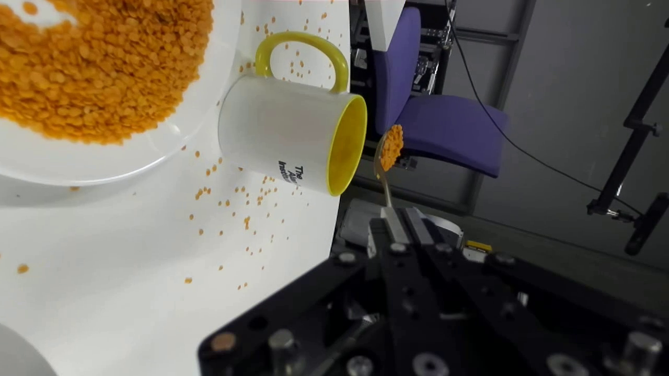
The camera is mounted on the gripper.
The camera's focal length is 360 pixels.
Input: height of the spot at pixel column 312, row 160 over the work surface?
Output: About 83 mm.
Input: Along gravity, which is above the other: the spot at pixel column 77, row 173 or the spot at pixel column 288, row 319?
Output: The spot at pixel column 288, row 319.
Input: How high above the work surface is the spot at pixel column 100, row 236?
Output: About 0 mm.
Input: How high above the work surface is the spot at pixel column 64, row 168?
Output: About 15 mm.
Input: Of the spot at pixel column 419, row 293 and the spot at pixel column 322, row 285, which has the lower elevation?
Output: The spot at pixel column 322, row 285.
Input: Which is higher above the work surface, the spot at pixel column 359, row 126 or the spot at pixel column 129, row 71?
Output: The spot at pixel column 359, row 126.
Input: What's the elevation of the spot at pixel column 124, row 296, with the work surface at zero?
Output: About 0 mm.
